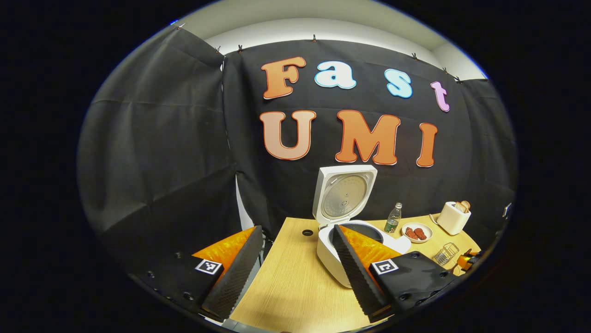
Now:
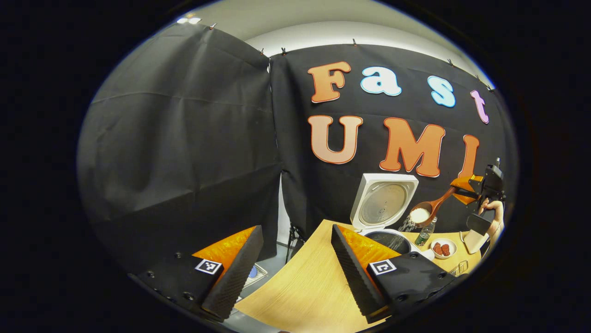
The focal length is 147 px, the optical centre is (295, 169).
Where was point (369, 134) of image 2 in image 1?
[323, 127]
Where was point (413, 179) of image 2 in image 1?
[372, 169]
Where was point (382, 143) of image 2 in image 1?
[337, 136]
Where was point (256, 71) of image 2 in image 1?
[208, 70]
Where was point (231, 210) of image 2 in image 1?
[190, 220]
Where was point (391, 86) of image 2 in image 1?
[345, 80]
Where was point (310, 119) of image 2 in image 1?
[262, 116]
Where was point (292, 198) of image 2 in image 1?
[250, 199]
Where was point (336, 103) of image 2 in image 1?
[289, 98]
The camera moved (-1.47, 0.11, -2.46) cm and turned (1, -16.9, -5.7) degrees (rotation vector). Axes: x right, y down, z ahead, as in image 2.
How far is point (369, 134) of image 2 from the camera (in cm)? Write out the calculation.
In image 1: (323, 127)
Lens distortion: too large to triangulate
Estimated depth ~ 69.7 cm
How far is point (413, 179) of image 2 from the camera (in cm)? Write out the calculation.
In image 1: (372, 169)
Lens distortion: too large to triangulate
Estimated depth ~ 38.9 cm
